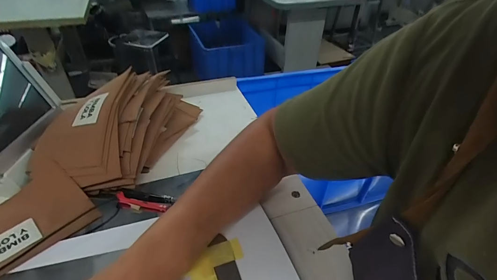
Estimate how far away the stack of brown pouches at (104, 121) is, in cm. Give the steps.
Endpoints: (32, 179), (156, 73)
Actual span ≈ 26.3 cm
Span in the image = sqrt((156 - 32)^2 + (179 - 73)^2) = 163 px
Focal length ≈ 280 px
Depth = focal length * actual span / span in the image = 280 * 26.3 / 163 = 45.2 cm
